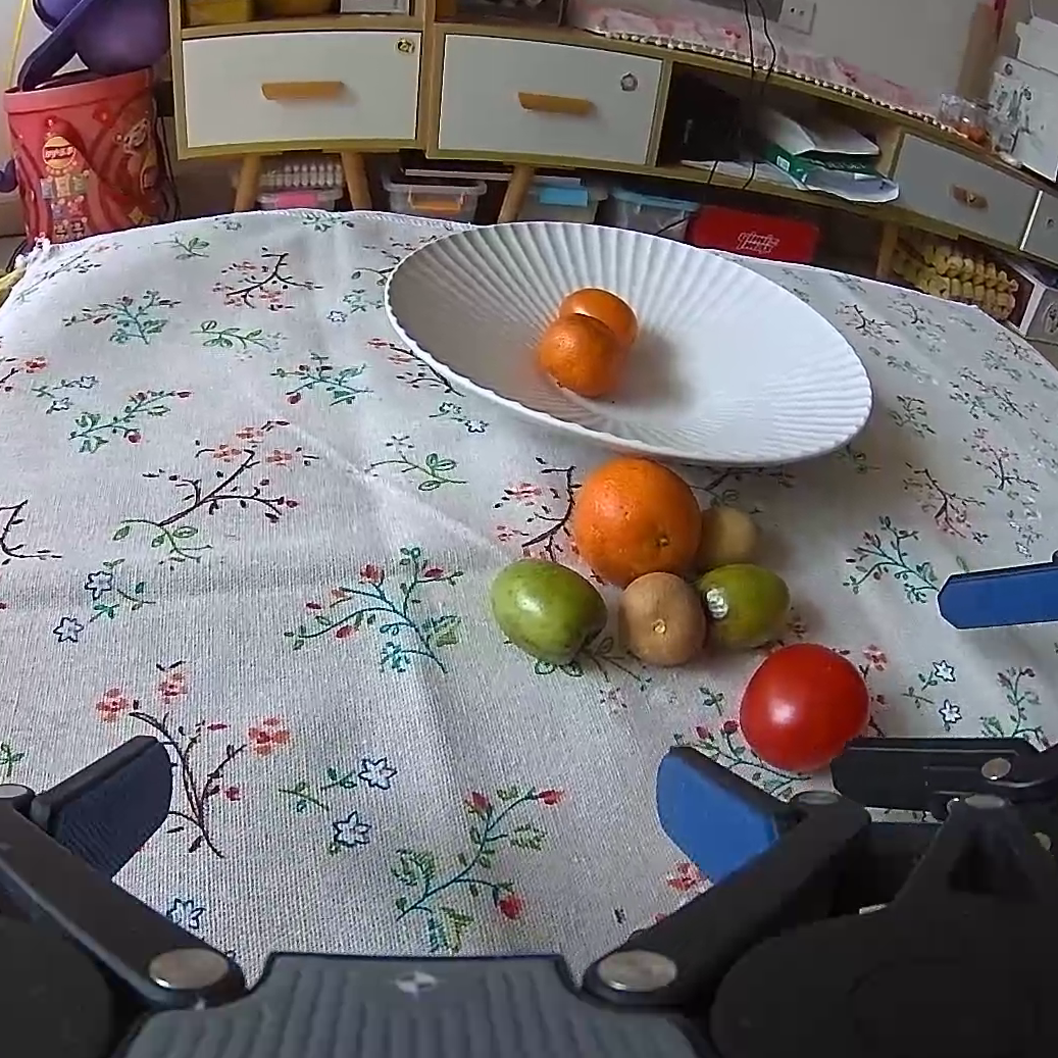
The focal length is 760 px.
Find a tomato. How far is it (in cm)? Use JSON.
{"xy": [803, 706], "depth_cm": 17.9}
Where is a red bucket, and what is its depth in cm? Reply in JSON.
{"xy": [83, 136], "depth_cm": 95.0}
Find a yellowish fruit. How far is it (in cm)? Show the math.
Position in the image: (661, 609)
Edge pixels: (662, 572), (662, 665)
Span in pixels = 665 - 572 = 93 px
Real span ~ 2.7 cm
Depth = focal length * real span / span in pixels = 760 * 2.7 / 93 = 22.1 cm
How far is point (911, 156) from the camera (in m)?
1.080
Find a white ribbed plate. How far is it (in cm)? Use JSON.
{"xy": [735, 374], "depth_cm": 31.8}
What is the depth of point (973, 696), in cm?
21.1
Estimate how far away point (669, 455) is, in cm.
22.4
